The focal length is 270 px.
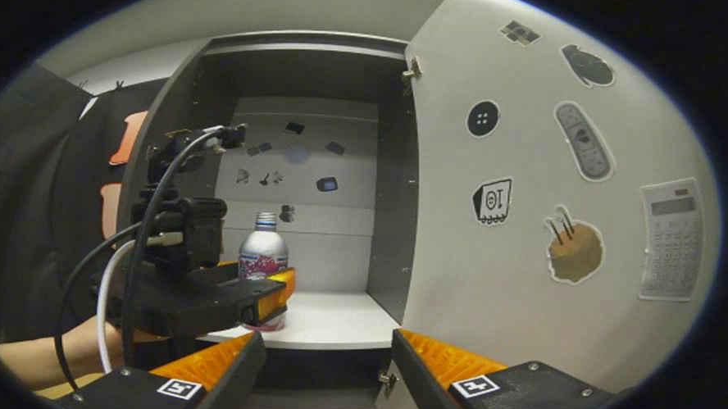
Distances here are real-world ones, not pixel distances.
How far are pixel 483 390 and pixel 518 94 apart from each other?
0.195 m

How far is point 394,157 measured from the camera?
0.476 metres

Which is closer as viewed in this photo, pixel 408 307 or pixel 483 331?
pixel 483 331

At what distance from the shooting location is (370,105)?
2.193ft

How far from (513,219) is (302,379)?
51.2cm

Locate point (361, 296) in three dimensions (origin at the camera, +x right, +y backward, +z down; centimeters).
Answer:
(-0.2, -51.4, 21.6)

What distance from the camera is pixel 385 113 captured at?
56.7 cm

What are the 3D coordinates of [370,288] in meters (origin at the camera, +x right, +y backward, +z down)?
(0.018, -0.527, 0.199)

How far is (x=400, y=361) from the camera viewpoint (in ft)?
0.391

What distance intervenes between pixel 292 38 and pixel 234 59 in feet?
0.390

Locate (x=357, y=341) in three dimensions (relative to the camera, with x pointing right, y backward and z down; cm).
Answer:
(-0.4, -29.2, 19.7)

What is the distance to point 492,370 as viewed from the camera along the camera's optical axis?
0.267 ft

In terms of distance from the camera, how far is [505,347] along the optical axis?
129 millimetres

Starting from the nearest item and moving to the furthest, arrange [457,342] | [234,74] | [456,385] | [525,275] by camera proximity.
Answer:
1. [456,385]
2. [525,275]
3. [457,342]
4. [234,74]

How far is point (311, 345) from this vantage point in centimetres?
27.6

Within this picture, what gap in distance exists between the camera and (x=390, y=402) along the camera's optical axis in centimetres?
26.7

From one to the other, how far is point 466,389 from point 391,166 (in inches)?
18.03

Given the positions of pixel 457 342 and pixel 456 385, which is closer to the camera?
pixel 456 385

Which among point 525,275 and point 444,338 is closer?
point 525,275

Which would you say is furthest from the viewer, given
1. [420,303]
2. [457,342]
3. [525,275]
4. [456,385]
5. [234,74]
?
[234,74]

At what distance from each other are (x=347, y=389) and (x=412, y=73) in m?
0.639

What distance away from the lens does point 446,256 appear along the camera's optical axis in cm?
23.4

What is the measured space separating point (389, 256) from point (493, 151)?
1.032 ft
